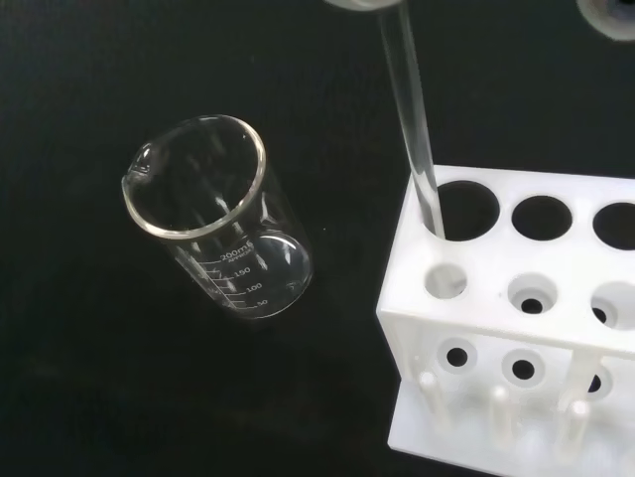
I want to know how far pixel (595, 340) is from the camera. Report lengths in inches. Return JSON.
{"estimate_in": 8.1}

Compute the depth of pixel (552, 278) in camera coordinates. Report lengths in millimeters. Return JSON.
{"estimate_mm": 221}

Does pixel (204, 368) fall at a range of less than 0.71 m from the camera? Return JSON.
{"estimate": true}

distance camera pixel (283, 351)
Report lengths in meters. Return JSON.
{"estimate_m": 0.330}

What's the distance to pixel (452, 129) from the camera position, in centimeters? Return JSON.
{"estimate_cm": 38.1}

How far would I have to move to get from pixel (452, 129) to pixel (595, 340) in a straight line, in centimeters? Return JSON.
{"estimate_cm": 20.3}

